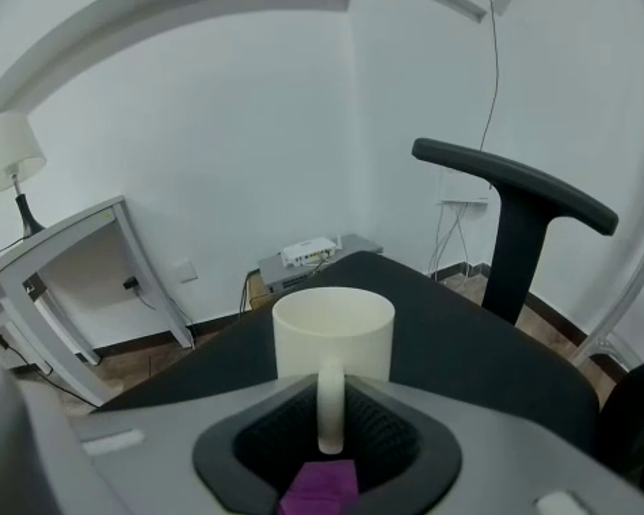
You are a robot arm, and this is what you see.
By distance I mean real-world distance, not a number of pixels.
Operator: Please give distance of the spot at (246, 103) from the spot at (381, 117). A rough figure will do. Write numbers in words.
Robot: Forty-nine centimetres.
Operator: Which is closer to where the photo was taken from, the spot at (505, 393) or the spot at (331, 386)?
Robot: The spot at (331, 386).
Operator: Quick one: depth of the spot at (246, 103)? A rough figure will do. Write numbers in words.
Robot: Fifty-nine centimetres.
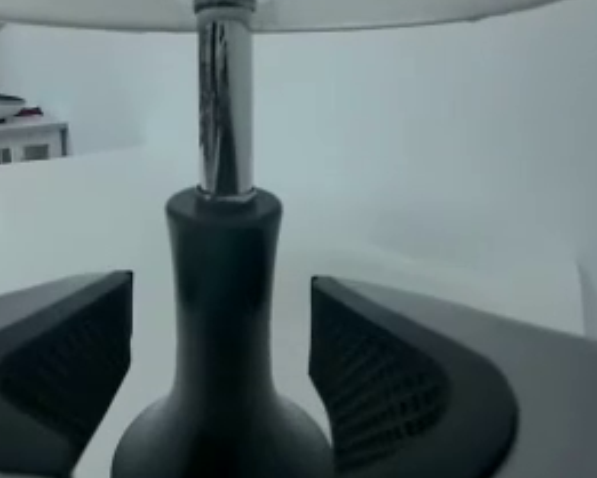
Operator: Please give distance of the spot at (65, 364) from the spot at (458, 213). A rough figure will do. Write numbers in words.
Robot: Thirty-five centimetres.
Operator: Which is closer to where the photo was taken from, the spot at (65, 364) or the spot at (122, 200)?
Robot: The spot at (65, 364).
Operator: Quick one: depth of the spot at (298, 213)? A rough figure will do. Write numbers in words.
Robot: Forty-two centimetres.
